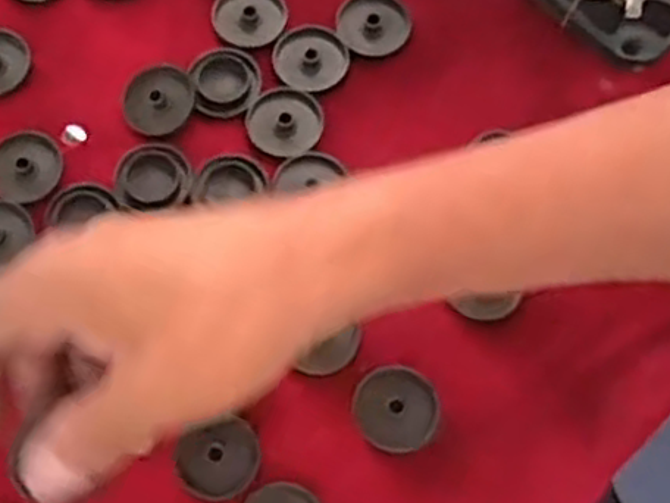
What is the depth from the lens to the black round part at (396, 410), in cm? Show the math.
Edge pixels: (396, 365), (396, 455)
True size across the line of sight: about 3.6 cm
Apparent size = 455 - 365 = 90 px
Focal length: about 960 px
Distance from the camera = focal length * true size / apparent size = 960 * 3.6 / 90 = 38.4 cm
